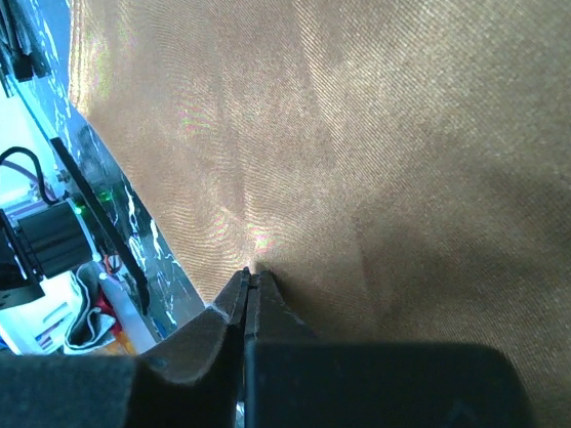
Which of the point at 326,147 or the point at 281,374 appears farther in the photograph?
the point at 326,147

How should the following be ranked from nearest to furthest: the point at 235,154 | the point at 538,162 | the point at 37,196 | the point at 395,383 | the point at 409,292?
the point at 395,383 < the point at 538,162 < the point at 409,292 < the point at 235,154 < the point at 37,196

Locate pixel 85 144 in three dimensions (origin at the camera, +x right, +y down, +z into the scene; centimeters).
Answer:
(-14.7, -5.1, 32.2)

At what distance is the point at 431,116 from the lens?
0.236 feet

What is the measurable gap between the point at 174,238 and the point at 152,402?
0.486 feet

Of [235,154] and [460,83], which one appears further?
[235,154]

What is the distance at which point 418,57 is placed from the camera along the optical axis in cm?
7.0

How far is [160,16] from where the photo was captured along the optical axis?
5.32 inches

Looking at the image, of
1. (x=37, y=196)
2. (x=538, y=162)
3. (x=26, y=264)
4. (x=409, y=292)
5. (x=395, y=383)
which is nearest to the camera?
(x=395, y=383)

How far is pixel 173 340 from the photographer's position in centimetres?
8.5

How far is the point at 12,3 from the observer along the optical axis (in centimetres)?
33.6

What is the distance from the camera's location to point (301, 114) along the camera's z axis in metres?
0.099

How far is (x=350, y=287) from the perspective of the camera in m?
0.108

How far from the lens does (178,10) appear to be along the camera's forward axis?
0.125 metres

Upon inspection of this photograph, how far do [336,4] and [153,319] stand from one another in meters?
0.372

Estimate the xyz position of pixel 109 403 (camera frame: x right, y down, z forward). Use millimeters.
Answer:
(-12, 13, 30)

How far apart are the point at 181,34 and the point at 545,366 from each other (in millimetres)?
120

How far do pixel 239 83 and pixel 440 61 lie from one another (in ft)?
0.197

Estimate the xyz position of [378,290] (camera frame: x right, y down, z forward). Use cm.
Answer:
(2.1, 1.7, 10.0)

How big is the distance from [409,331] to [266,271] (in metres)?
0.053

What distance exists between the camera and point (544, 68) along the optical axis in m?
0.056

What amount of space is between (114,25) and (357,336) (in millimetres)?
141

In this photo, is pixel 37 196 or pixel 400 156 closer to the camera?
pixel 400 156
